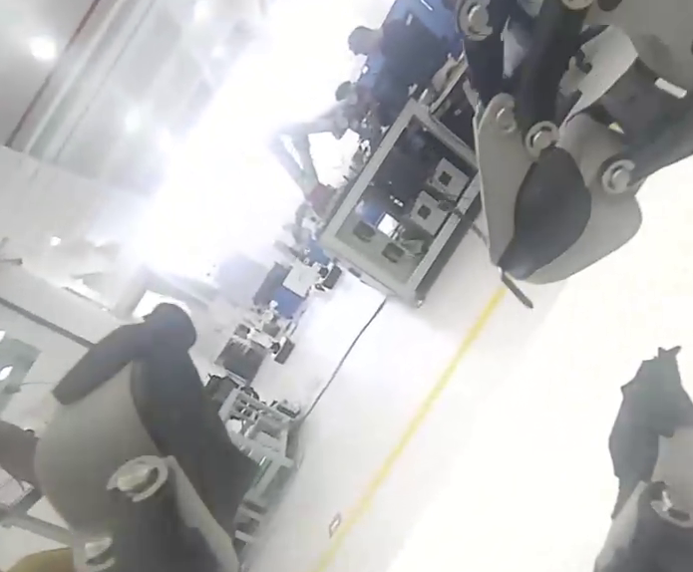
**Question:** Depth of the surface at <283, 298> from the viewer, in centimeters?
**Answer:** Around 671.0cm.

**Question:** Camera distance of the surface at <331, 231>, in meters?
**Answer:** 3.454m from the camera.

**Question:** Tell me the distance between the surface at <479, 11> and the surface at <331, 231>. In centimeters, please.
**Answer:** Close to 335.5cm.

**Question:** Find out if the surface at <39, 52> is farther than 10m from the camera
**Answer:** No

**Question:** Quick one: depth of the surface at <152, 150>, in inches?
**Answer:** Somewhere near 288.3in.

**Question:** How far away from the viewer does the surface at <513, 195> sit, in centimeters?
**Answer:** Approximately 13.7cm.

